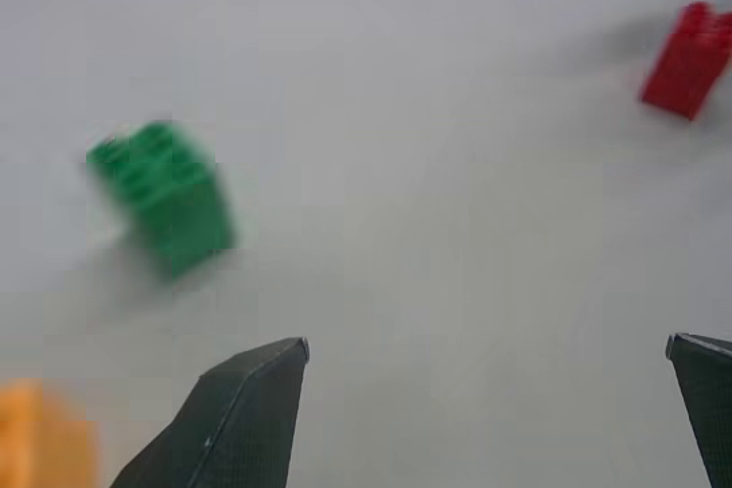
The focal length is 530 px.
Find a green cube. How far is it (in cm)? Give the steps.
Position in the image: (154, 171)
Edges: (132, 217), (210, 164)
Size in the image = √((210 - 132)² + (217 - 164)²) = 94 px
Actual size ≈ 2.8 cm
Depth = focal length · actual size / size in the image = 530 · 2.8 / 94 = 15.8 cm
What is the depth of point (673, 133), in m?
0.258
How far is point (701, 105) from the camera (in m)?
0.262
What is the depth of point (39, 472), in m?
0.122
